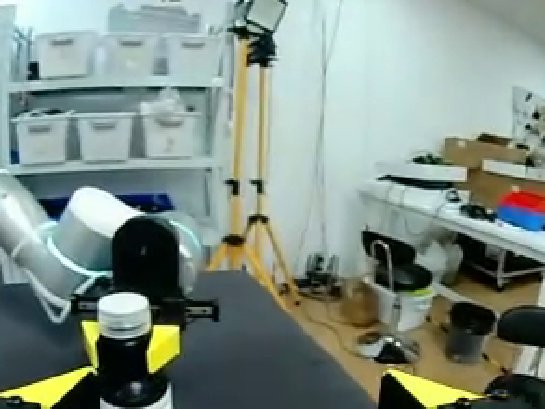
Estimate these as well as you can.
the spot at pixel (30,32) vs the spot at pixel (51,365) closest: the spot at pixel (51,365)
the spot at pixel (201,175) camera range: 2.45 metres
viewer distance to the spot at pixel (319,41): 2.61 metres
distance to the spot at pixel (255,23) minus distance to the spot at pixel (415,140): -1.28 metres
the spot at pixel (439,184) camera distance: 2.25 metres
